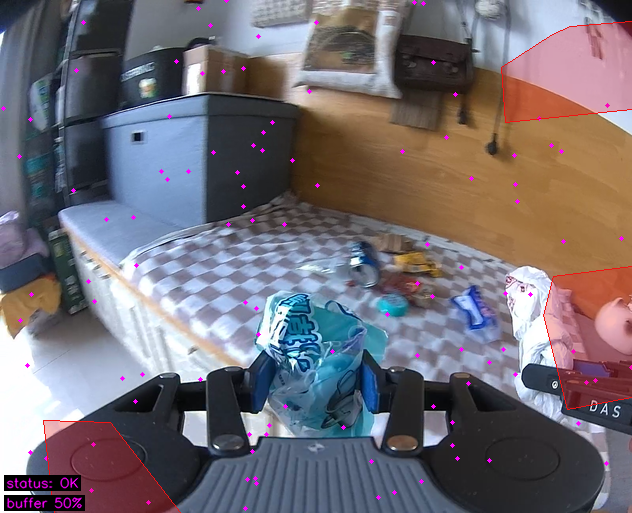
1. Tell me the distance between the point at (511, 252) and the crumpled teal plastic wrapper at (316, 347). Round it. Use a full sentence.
The crumpled teal plastic wrapper at (316, 347) lies at a distance from the point at (511, 252) of about 30 inches.
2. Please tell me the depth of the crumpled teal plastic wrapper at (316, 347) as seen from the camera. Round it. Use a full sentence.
Relative to the camera, the crumpled teal plastic wrapper at (316, 347) sits at a depth of 5 inches.
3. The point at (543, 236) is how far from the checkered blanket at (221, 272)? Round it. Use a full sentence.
The point at (543, 236) lies at a distance from the checkered blanket at (221, 272) of about 31 inches.
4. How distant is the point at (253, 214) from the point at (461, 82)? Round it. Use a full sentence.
The estimated distance from the point at (253, 214) to the point at (461, 82) is 26 inches.
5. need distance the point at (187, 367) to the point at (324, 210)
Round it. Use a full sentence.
Taking depth into account, the point at (187, 367) and the point at (324, 210) are 24 inches apart.
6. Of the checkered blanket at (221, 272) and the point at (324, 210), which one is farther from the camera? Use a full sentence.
Depth comparison of the point at (324, 210) and the checkered blanket at (221, 272): the farther is the point at (324, 210).
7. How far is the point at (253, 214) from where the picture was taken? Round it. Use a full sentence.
The distance from the camera to the point at (253, 214) is 32 inches.
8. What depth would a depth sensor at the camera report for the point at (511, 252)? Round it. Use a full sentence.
The distance between the lens and the point at (511, 252) is 26 inches.
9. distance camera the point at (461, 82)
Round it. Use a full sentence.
In camera coordinates, the point at (461, 82) has a depth of 20 inches.
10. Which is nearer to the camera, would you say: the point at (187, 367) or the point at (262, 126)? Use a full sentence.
From the camera's viewpoint, the closer of the point at (187, 367) and the point at (262, 126) is the point at (187, 367).
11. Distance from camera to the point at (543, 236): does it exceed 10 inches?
yes
